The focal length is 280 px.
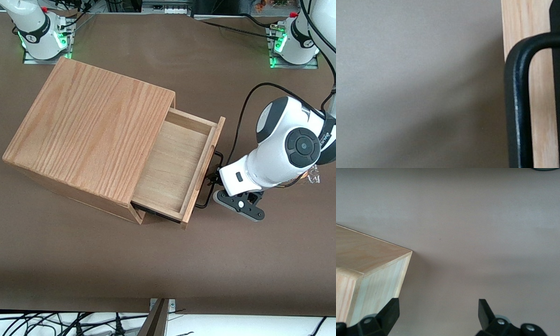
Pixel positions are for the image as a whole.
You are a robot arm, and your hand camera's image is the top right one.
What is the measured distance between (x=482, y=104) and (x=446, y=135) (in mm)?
64

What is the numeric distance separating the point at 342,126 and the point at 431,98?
4.45 inches

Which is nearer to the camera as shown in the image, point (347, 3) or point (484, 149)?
point (347, 3)

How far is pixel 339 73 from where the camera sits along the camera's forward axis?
1.121 ft

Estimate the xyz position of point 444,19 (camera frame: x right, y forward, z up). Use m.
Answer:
(-0.004, 0.362, 0.084)

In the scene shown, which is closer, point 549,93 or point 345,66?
point 549,93

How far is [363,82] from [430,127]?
10.2 cm

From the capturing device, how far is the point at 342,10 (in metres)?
0.34

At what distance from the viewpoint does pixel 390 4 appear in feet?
1.14

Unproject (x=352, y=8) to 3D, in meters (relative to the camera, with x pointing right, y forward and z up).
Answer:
(-0.116, 0.339, 0.092)

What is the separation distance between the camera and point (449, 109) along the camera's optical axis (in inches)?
14.60

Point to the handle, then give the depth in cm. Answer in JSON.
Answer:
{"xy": [518, 137], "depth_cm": 11.9}

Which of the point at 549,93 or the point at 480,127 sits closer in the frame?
the point at 549,93

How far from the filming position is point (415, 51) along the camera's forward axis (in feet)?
1.17

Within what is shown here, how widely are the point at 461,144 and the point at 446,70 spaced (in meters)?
0.10

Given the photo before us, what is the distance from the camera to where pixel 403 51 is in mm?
355

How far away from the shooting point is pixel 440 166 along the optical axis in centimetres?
37.3

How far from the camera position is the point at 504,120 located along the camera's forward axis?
0.39 metres
